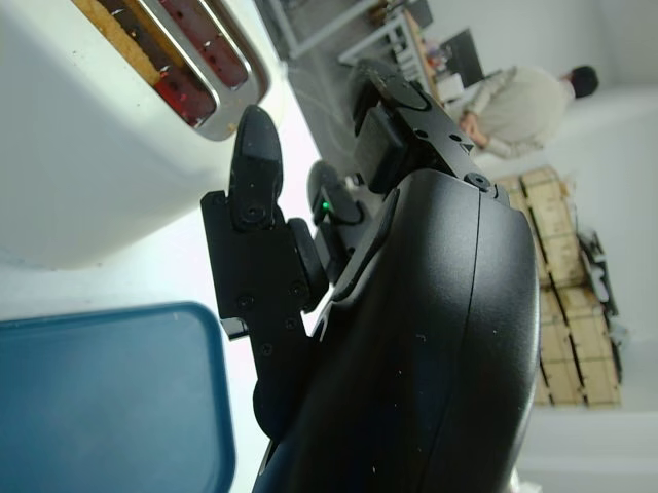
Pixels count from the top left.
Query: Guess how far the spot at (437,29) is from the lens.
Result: 120.8in
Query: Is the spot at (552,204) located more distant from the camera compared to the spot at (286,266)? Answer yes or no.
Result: yes
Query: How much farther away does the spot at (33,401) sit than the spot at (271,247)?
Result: 3.4in
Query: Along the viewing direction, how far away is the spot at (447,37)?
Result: 120.9in
